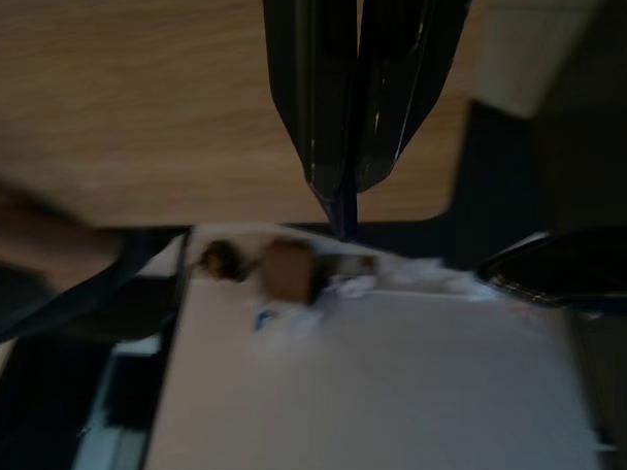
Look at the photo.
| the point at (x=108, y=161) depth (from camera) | 38.9 centimeters |
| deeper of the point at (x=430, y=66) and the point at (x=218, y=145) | the point at (x=218, y=145) |
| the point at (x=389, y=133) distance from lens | 7.5 centimeters |
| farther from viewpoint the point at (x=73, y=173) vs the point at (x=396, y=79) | the point at (x=73, y=173) |
